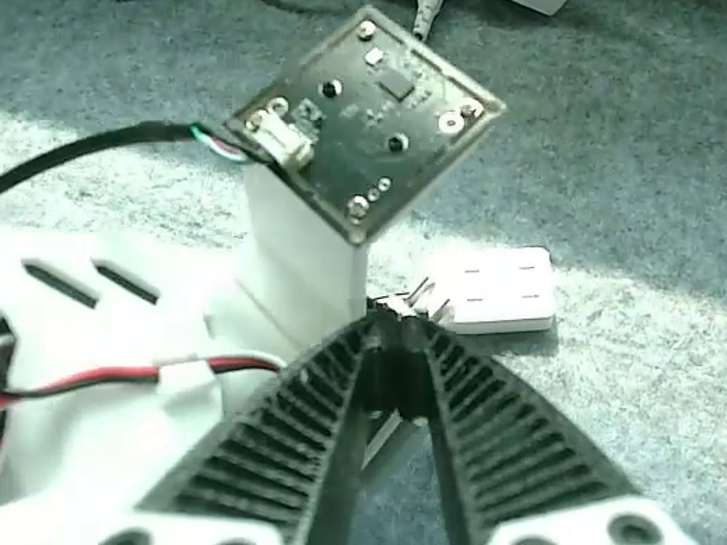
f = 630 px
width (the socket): 33 mm
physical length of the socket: 56 mm
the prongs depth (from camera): 256 mm
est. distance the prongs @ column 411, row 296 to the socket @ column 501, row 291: 36 mm
